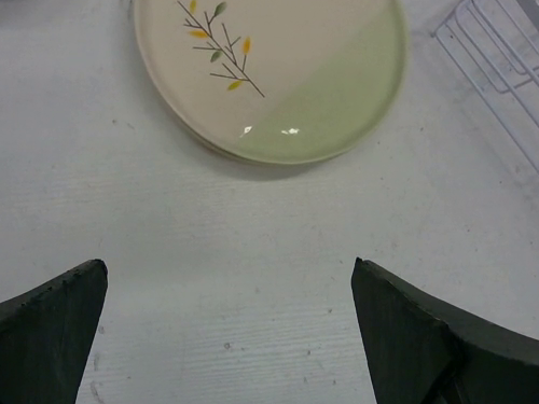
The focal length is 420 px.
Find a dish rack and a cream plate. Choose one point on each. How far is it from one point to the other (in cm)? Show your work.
Dish rack: at (513, 36), depth: about 39.5 cm
Cream plate: at (276, 53), depth: about 31.3 cm
Gap in the image plane: about 23.7 cm
Depth gap = 39.5 - 31.3 = 8.2 cm
Total distance = sqrt(gap in the image plane^2 + depth gap^2) = sqrt(23.7^2 + 8.2^2) = 25.1 cm
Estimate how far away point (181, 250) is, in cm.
31.7
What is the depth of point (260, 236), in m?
0.33
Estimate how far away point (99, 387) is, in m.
0.30
